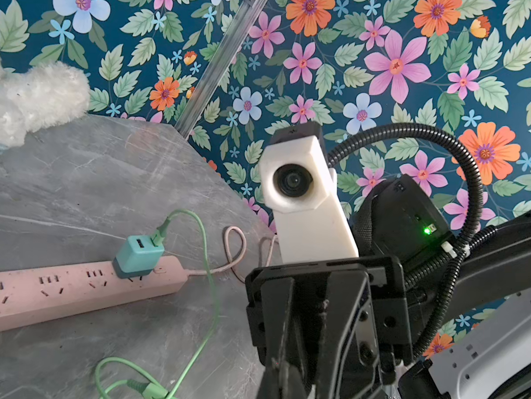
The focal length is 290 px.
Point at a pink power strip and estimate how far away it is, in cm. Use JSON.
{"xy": [56, 291], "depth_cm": 28.8}
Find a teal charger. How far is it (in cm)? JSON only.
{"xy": [138, 256], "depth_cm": 33.1}
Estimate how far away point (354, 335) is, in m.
0.16
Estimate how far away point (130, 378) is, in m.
0.31
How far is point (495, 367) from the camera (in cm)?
34.5
